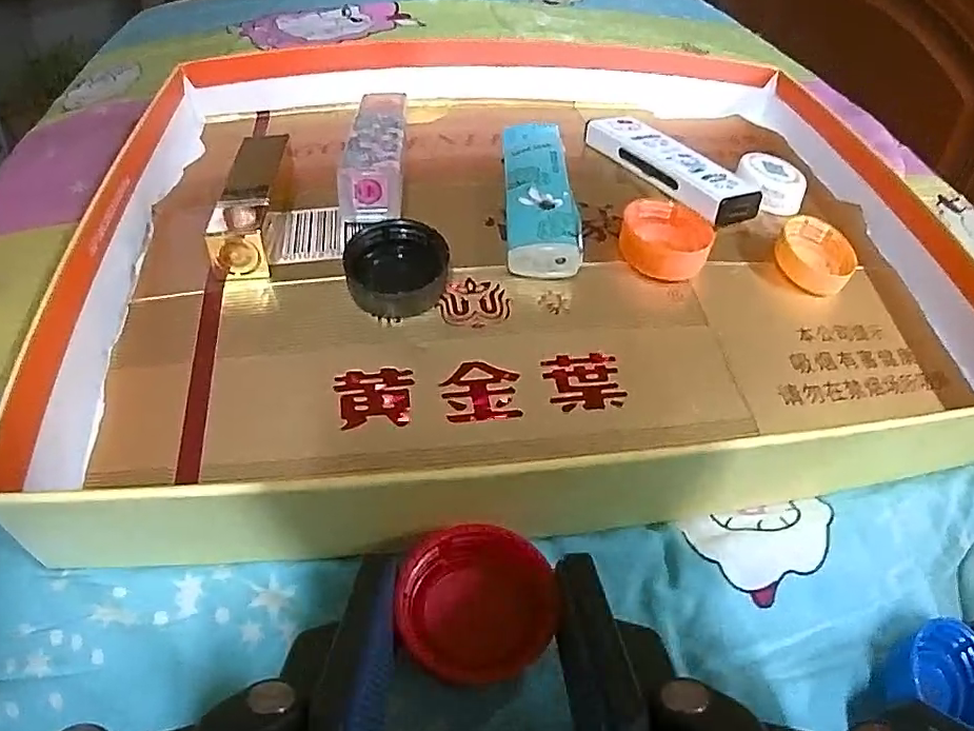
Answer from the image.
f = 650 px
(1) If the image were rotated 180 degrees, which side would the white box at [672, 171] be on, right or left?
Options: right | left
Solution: left
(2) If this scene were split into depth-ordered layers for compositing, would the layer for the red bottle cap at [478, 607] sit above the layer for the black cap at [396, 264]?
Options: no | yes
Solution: yes
